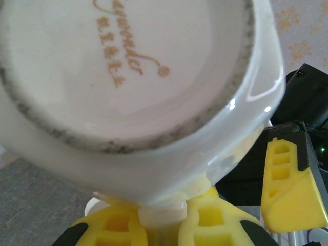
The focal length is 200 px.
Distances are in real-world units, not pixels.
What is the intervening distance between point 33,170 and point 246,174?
1.909 ft

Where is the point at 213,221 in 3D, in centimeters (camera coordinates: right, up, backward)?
(1.9, -3.6, -7.4)

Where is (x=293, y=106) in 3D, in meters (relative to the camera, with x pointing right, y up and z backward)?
(0.148, 0.019, -0.223)

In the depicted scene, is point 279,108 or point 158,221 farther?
point 279,108

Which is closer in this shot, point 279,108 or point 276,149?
point 276,149

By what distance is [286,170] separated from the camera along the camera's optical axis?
0.403 feet

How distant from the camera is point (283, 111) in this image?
23.0cm

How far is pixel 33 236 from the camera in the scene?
1.408ft

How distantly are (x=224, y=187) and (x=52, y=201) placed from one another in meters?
0.470

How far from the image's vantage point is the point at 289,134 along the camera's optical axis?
15.1 cm

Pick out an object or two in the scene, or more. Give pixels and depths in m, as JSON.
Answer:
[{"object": "handle", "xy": [161, 212], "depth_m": 0.065}]

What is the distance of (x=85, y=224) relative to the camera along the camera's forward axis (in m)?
0.066

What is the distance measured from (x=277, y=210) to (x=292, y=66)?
1.902ft

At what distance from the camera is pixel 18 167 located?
55.6cm

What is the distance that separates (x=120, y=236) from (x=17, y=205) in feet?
1.810

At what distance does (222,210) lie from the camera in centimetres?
7.1

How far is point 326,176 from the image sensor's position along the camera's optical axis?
0.227m

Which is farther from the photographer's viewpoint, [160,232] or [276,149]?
[276,149]
